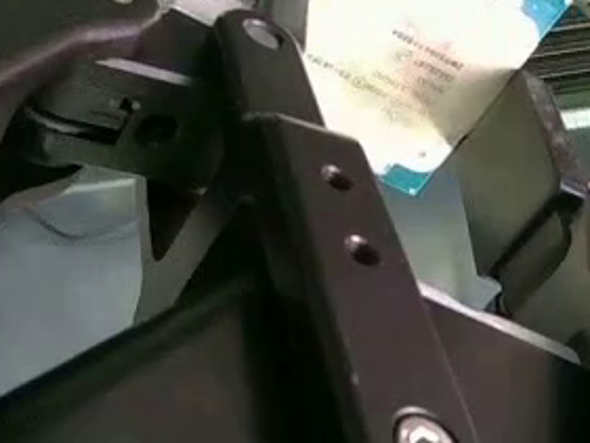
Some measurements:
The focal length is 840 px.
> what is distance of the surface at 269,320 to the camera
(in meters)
0.081 m
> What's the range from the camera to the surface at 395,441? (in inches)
2.6 in
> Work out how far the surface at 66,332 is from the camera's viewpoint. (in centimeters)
29.8 cm
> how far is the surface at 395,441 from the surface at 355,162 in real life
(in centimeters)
3.7 cm
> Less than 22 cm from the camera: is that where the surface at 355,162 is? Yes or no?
Yes
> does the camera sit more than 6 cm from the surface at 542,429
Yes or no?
Yes
